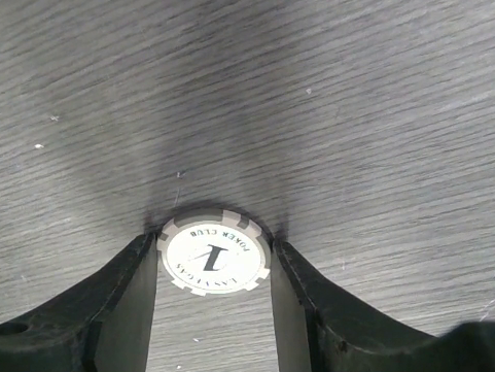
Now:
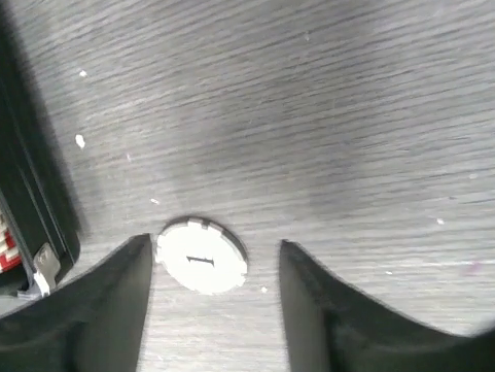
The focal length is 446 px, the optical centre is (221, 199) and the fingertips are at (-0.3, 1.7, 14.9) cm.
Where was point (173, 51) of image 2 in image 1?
[53, 190]
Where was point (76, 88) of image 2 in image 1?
out of view
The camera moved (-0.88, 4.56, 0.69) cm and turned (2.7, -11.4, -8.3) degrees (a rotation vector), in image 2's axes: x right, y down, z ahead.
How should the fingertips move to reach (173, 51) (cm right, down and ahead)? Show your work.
Same point in image 1: (53, 190)
Lens distortion: small
Without the rotation = (53, 190) rotated by (-2.7, 11.4, 8.3) degrees = (150, 194)
Shift in y = 194 − 51 = 143 px
Pixels from centre = 194 − 199 = -5 px
Depth = (focal length × move down − pixels from centre × move ahead) / shift = (446 × 4.56 − (-5) × 0.69) / 143 = (2033.76 − (-3.45)) / 143 = 2037.21 / 143 = 14.2 cm
Right of the camera = (x − centre x) × depth / focal length = (173 − 221) × 14.2 / 446 = -1.5 cm
Down from the camera = (y − centre y) × depth / focal length = (51 − 199) × 14.2 / 446 = -4.7 cm
From the fingertips = (right, down, depth) − fingertips = (-1.5, -4.7, 14.2) − (-0.3, 1.7, 14.9) = (-1.2, -6.4, -0.7) cm
Between the fingers? no
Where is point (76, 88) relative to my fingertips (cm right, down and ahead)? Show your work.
Same point in image 1: out of view, so can't triangulate
Depth ≈ 16.2 cm
Right of the camera = (x − centre x) × depth / focal length = (76 − 221) × 16.2 / 446 = -5.3 cm
Down from the camera = (y − centre y) × depth / focal length = (88 − 199) × 16.2 / 446 = -4.0 cm
From the fingertips = (right, down, depth) − fingertips = (-5.3, -4.0, 16.2) − (-0.3, 1.7, 14.9) = (-5.0, -5.7, 1.3) cm
Between the fingers? no
